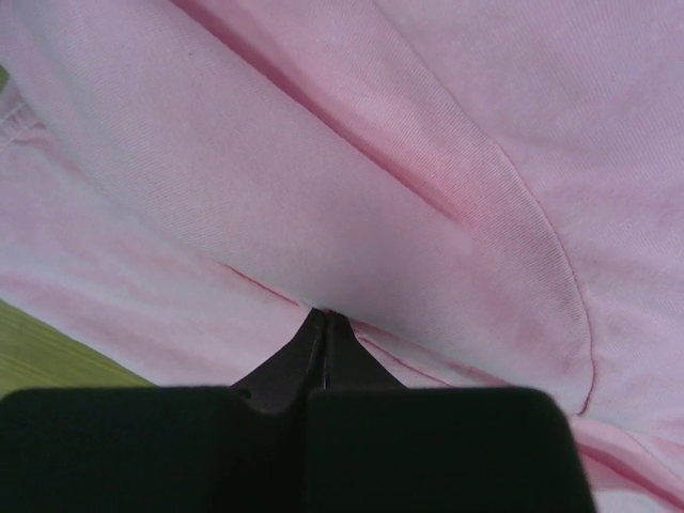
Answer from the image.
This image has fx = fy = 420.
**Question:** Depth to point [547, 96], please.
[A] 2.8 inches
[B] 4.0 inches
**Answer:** B

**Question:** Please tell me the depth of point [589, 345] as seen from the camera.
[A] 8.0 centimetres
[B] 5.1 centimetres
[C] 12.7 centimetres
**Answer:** C

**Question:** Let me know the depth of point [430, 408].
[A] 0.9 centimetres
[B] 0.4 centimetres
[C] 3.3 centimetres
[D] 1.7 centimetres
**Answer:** C

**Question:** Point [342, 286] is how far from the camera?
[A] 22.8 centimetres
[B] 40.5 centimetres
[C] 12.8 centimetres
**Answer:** C

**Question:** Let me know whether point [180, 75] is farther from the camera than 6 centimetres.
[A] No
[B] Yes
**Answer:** B

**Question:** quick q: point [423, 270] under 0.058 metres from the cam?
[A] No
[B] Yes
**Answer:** A

